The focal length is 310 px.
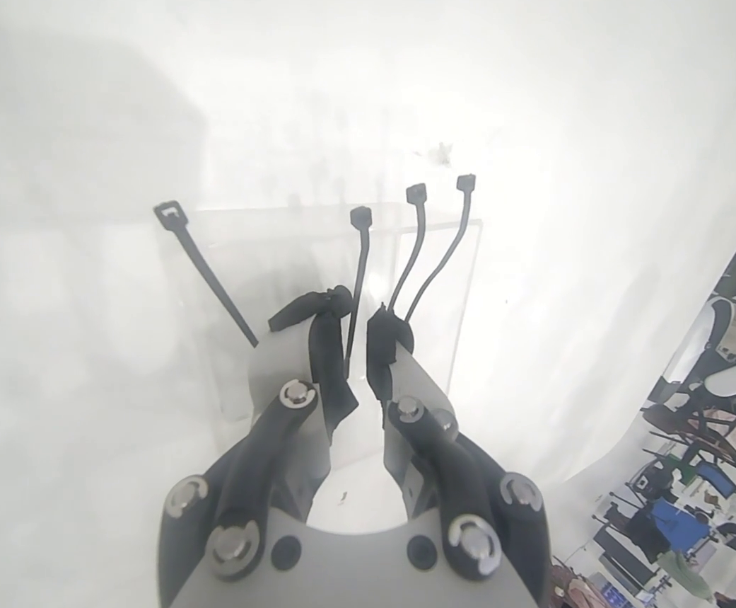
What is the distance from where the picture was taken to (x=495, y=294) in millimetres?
200

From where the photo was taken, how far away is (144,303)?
105mm

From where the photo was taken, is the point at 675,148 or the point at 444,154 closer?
the point at 444,154

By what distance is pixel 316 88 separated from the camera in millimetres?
109

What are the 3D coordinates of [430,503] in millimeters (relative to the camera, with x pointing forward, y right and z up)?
(71, 15, -47)

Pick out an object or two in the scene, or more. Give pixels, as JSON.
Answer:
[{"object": "clear holder", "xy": [469, 296]}]

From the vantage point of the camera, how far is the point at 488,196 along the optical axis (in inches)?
6.51

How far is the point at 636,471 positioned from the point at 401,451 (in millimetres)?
5656

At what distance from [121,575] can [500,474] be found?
7.17 inches

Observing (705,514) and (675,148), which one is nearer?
(675,148)

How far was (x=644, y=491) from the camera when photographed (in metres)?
3.98

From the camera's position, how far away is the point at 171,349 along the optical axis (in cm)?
11.5

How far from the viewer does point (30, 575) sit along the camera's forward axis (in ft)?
0.38

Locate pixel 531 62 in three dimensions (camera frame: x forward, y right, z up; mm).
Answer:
(147, 71, 103)

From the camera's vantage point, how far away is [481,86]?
139mm

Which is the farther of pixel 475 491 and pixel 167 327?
pixel 167 327

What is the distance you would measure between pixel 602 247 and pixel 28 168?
30.6 centimetres

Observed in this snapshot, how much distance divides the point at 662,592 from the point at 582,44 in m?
6.38
